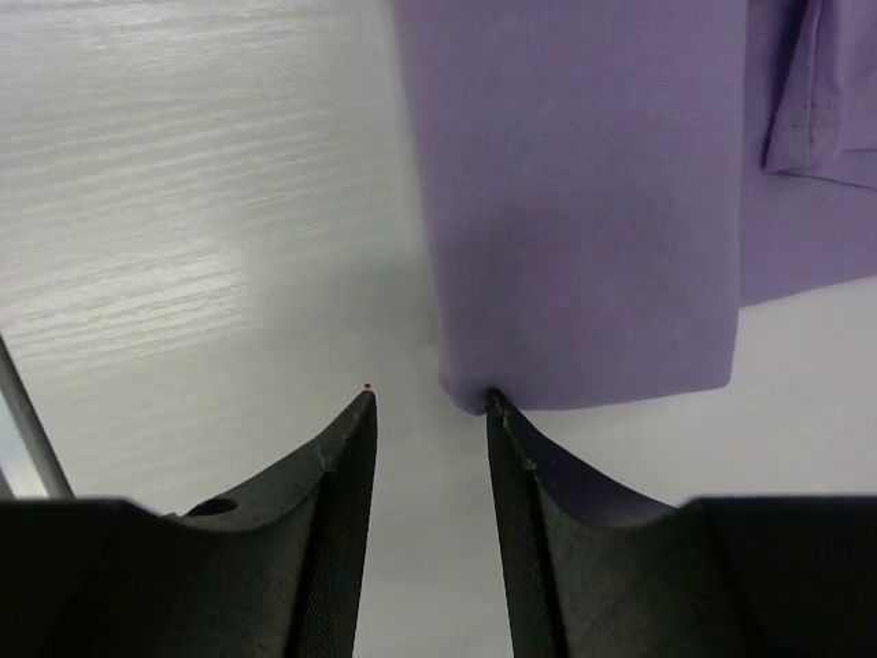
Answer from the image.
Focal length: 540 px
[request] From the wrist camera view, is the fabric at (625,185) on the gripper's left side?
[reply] No
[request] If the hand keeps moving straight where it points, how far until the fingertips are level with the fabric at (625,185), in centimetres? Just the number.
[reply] 5.0
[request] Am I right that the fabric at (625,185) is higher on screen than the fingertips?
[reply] Yes
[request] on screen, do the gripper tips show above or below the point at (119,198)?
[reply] Below
